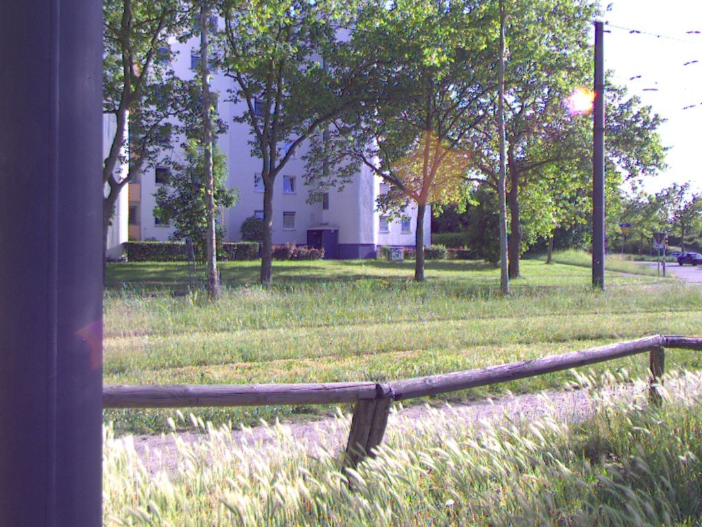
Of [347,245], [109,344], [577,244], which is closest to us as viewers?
[109,344]

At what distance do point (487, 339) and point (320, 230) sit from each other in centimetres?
4280

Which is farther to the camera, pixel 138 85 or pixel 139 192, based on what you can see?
pixel 139 192

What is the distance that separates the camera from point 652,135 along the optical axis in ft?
112

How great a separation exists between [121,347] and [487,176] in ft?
114

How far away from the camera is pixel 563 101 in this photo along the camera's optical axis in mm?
27107

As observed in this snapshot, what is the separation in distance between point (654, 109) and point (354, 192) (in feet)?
78.5

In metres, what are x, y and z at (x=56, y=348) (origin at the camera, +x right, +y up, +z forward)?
(-3.46, -0.97, 7.63)

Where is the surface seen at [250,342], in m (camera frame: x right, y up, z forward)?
(-1.38, -1.03, 9.02)

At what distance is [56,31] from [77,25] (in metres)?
0.09

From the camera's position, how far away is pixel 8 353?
731 centimetres

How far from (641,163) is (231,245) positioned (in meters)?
24.9

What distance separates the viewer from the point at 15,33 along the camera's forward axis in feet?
5.64

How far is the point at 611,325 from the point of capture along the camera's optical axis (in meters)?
11.5

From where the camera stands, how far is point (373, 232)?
53086mm

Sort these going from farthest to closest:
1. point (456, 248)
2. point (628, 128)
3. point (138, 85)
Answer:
point (456, 248) > point (628, 128) > point (138, 85)

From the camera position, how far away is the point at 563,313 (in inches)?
476

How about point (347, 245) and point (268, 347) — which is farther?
point (347, 245)

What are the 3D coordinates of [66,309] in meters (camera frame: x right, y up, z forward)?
(-4.78, -0.75, 10.91)

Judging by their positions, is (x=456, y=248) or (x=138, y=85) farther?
(x=456, y=248)

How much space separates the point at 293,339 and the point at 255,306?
11.9 feet

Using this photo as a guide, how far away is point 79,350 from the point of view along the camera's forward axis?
25.2 ft

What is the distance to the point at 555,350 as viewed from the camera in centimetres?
790
